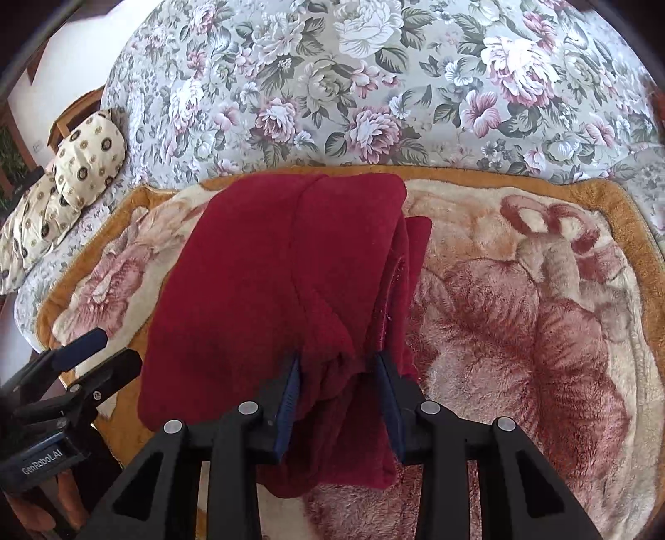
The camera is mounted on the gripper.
How far is the surface at column 321, row 256 from where the picture was taken?
~122 millimetres
What distance is the surface at column 141, row 155 from the camera at?
~473 millimetres
Estimate depth: the surface at column 389, row 219.
~132 millimetres
What distance is the surface at column 295, row 257 from the camera at?
~124 millimetres
How far is the surface at column 355, row 75 from where the picture was taken?
~274 millimetres
